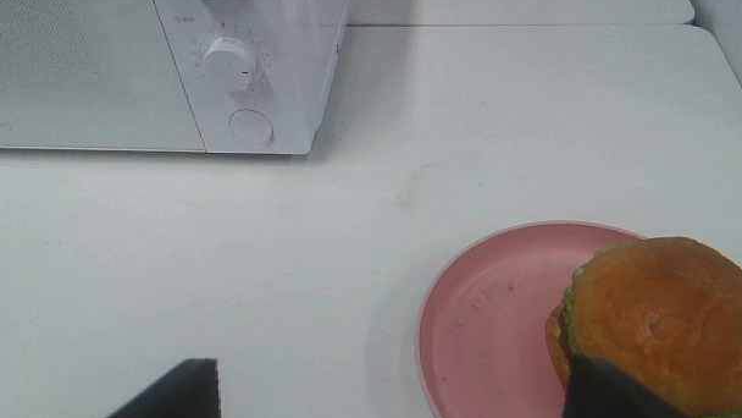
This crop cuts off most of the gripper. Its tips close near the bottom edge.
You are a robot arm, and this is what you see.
Question: After a 15 in push forward along its pointing axis, is the end effector still shy of the burger at [671, 306]? Answer yes or no.
Answer: no

Question: Please say if the burger at [671, 306] is on the left or right of the tool.
Answer: right

